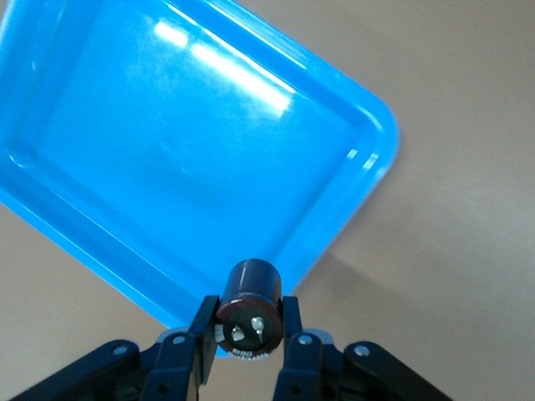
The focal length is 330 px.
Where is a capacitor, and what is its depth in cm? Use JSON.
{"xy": [247, 329], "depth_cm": 14.0}
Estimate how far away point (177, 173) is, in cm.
29.8
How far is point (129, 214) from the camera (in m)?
0.31
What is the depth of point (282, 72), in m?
0.26
